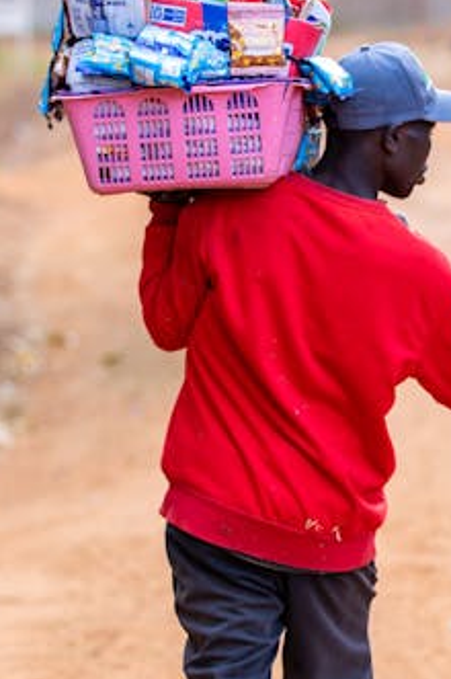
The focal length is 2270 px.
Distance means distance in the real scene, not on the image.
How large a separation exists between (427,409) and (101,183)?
7.30 metres

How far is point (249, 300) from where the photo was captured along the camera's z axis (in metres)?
4.48

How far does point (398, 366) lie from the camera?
4.52 meters

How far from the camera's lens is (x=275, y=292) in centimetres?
448

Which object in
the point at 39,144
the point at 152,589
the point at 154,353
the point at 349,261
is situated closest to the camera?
the point at 349,261

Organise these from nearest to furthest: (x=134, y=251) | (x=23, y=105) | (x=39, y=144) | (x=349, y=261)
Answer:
(x=349, y=261), (x=134, y=251), (x=39, y=144), (x=23, y=105)

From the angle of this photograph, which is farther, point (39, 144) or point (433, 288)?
point (39, 144)

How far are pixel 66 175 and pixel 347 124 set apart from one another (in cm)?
2413

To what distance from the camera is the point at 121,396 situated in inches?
514

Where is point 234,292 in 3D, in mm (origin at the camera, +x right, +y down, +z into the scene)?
(18, -93, 4474)

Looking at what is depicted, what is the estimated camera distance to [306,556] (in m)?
4.57

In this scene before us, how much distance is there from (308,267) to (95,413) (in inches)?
327

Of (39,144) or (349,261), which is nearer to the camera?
(349,261)

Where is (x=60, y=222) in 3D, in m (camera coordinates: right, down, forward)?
(-1.63, -1.16, 22.62)

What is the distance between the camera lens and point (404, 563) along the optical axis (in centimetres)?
865

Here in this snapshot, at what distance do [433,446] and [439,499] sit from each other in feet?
3.48

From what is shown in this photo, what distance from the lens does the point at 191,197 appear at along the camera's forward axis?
4521mm

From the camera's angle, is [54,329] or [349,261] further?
[54,329]

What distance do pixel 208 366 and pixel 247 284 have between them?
206 mm

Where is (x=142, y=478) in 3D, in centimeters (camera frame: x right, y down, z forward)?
(-40, 66, 1082)

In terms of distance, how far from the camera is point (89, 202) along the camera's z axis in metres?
24.3

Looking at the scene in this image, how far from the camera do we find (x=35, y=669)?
7731 mm

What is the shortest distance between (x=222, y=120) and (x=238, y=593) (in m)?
0.97
